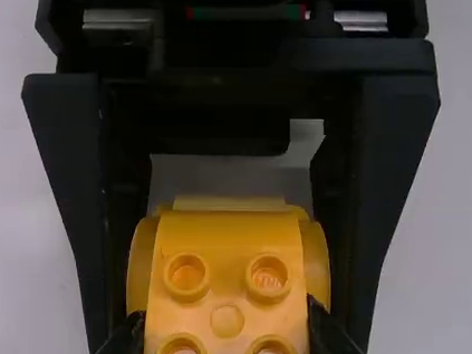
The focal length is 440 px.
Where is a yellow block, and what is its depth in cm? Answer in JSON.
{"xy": [221, 277], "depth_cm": 9.0}
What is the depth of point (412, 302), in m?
0.141
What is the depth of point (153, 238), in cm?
10.4
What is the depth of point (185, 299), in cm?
8.7
